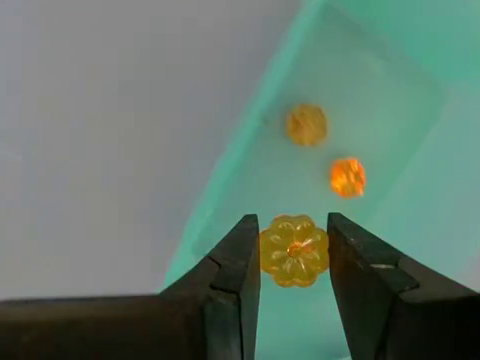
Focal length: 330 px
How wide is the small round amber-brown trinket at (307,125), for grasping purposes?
The small round amber-brown trinket at (307,125) is roughly 0.9 inches across.
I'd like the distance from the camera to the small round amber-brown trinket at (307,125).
The distance between the lens and the small round amber-brown trinket at (307,125) is 6.9 inches.
